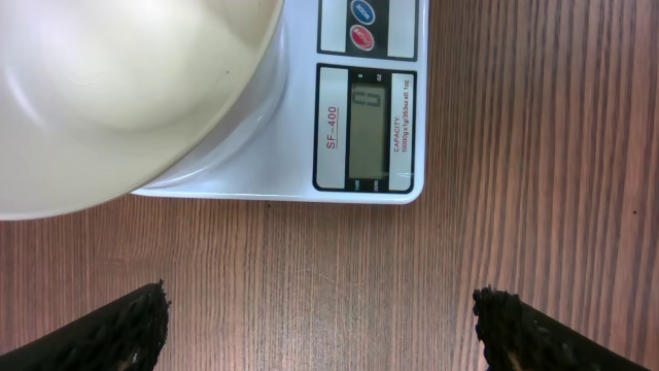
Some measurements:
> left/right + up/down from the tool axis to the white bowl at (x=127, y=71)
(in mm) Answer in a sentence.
For the TCP to aim directly at the white bowl, the required in-plane correction is 98 millimetres to the left and 51 millimetres up.
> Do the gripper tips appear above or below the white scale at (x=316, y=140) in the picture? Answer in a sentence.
The gripper tips appear below the white scale at (x=316, y=140) in the picture.
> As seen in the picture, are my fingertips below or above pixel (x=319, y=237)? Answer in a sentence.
The fingertips appear below pixel (x=319, y=237) in the picture.
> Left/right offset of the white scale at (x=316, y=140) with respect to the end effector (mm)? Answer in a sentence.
The sideways correction needed to align the end effector with the white scale is 7 millimetres to the left.
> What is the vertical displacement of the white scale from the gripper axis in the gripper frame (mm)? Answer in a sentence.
In the wrist camera image, the vertical offset of the white scale from the gripper's pointing line is 16 millimetres up.
